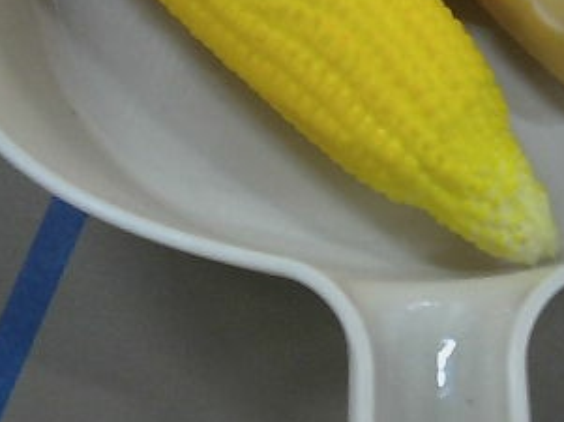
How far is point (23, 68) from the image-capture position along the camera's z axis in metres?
0.205

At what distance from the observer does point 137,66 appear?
22.0cm

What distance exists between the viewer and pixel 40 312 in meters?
0.223

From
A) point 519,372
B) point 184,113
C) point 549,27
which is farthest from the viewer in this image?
point 184,113

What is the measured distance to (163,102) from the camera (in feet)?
0.714

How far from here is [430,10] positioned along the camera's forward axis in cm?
19.3

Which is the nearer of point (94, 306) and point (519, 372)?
point (519, 372)

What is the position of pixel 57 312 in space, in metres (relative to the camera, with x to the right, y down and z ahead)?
(-0.055, 0.025, 0.223)

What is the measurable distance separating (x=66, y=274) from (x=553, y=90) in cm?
12.9

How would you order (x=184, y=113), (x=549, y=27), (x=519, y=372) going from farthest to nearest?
1. (x=184, y=113)
2. (x=549, y=27)
3. (x=519, y=372)

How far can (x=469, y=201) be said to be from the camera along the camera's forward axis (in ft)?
0.610

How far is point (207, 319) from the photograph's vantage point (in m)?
0.219

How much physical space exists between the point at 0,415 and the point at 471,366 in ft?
0.414

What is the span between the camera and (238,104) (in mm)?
216

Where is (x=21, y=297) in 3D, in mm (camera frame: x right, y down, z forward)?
(-64, 22, 224)

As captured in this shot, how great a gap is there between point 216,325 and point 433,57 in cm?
8.5

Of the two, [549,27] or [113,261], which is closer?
[549,27]

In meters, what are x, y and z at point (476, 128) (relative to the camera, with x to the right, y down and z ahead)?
(0.042, -0.018, 0.186)

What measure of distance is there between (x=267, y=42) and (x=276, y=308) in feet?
0.215

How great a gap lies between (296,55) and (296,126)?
0.056ft

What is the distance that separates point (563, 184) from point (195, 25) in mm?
94

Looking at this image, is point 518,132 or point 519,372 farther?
point 518,132

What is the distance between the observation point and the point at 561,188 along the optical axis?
0.678ft
